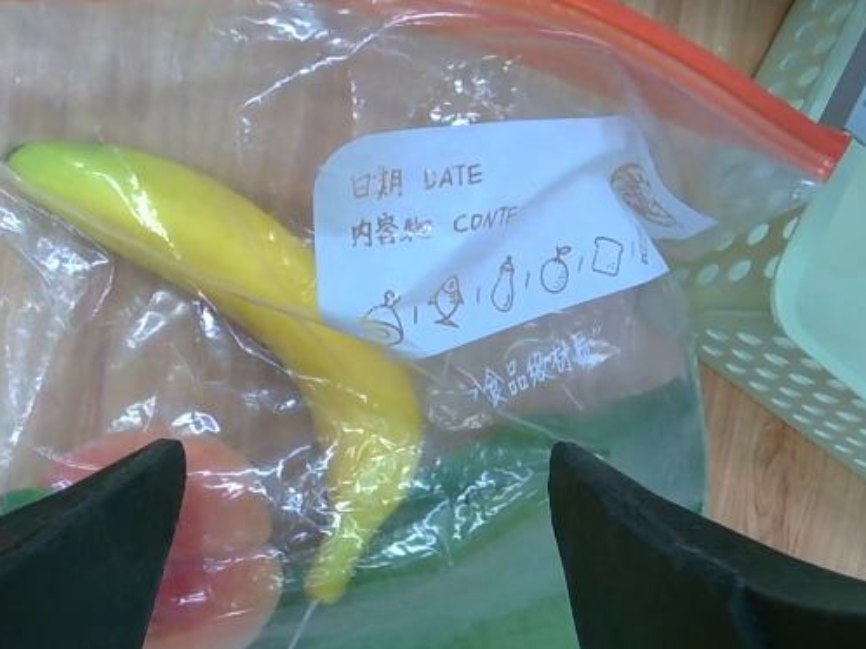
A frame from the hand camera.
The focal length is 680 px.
### Imagine wiping the image blank with a sideways stroke beginning at the right border. Does the yellow banana vanish ahead of the centre point?
no

### A puck slides from the yellow banana horizontally toward the left border of the image. Will it go over the image's central vertical line?
no

